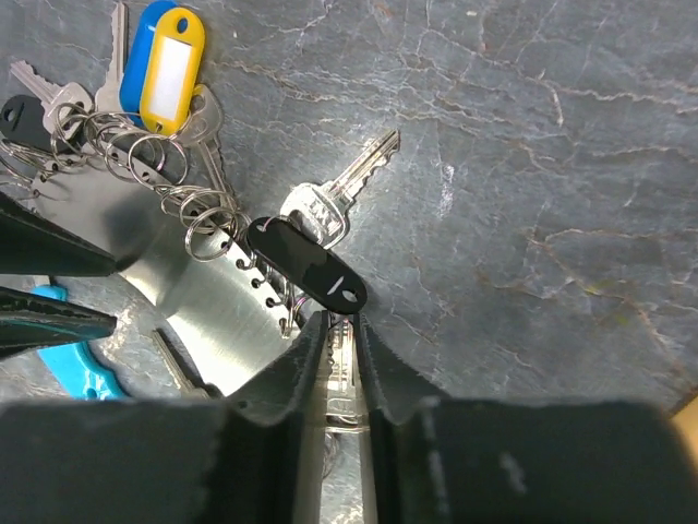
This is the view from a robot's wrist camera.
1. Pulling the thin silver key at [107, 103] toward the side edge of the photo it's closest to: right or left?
left
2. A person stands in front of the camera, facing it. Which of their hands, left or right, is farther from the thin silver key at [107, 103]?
left
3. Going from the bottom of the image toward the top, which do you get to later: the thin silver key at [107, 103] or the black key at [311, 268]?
the thin silver key
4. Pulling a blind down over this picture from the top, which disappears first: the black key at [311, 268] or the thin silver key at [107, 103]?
the thin silver key
